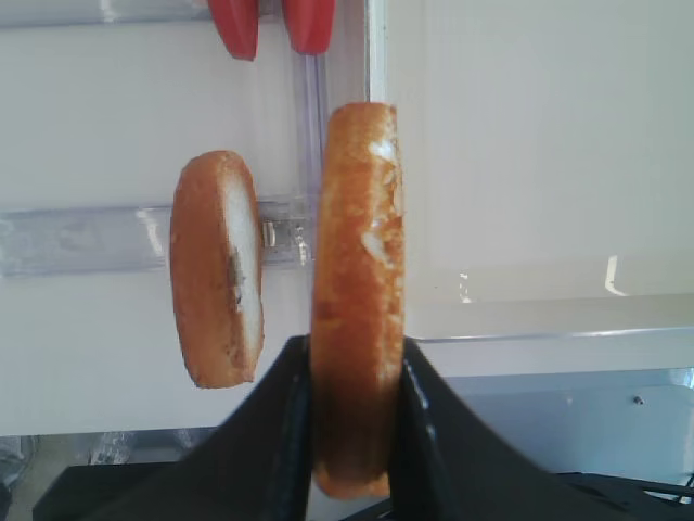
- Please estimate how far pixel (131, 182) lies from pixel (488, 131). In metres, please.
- About 0.176 metres
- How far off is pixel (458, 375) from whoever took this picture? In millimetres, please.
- About 300 millimetres
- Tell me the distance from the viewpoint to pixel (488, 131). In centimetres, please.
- About 25.9 centimetres
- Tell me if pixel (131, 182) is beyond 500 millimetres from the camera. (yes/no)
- No
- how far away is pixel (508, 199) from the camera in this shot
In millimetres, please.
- About 269 millimetres
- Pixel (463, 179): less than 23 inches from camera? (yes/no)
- Yes
